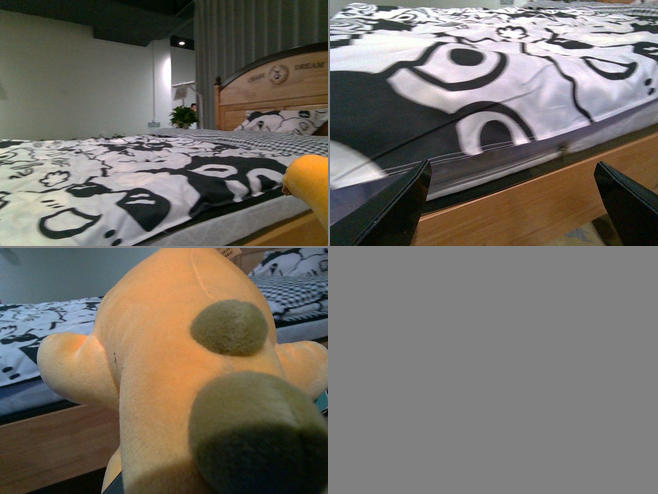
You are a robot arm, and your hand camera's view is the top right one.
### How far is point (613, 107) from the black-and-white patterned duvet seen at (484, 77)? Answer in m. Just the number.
0.151

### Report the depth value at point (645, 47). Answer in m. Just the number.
0.326

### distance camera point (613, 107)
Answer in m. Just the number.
0.226

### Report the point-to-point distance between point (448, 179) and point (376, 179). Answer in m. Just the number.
0.057

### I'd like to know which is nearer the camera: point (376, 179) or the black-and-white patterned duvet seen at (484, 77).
point (376, 179)

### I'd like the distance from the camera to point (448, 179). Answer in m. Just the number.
0.176

